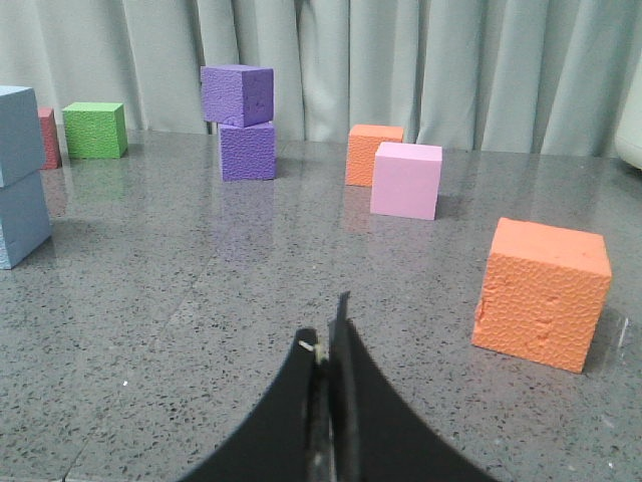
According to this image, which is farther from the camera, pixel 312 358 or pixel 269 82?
pixel 269 82

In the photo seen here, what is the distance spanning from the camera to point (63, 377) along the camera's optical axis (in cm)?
25.3

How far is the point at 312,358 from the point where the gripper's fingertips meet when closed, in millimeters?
22

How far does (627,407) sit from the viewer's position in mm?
249

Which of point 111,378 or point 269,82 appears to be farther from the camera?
point 269,82

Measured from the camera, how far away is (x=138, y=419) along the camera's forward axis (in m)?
0.229

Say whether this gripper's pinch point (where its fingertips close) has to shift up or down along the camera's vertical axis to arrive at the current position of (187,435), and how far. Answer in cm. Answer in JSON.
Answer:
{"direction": "down", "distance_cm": 5.9}

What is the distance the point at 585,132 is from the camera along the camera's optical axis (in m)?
0.733

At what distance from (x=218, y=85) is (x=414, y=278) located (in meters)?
0.322

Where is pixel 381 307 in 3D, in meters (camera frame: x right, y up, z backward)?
(0.042, -0.052, -0.326)

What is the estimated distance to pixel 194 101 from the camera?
30.29 inches

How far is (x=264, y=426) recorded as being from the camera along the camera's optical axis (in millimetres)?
75

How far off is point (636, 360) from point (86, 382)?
30.0 centimetres

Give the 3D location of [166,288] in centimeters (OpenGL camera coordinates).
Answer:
(-10.4, -4.0, -33.8)

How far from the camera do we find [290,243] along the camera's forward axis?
41.4 centimetres

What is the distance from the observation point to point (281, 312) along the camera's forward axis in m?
0.316

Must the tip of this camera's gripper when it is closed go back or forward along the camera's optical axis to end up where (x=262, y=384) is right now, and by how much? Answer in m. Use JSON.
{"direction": "forward", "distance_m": 0.137}

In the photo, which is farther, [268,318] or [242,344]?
[268,318]

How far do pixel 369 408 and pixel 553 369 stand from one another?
0.771ft

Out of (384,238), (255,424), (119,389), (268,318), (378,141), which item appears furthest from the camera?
(378,141)

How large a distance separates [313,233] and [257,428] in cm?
36.3

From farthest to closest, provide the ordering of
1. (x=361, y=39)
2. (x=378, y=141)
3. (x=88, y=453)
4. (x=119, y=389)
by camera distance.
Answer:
(x=361, y=39) → (x=378, y=141) → (x=119, y=389) → (x=88, y=453)

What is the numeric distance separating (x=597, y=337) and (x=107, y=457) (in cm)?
27.7

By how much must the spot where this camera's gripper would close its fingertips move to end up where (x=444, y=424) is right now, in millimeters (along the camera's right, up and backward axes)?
(57, -59, -117)

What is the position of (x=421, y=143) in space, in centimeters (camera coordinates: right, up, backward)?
(16.1, 13.4, -76.7)

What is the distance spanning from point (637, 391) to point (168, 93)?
706 millimetres

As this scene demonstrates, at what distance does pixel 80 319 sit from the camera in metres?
0.300
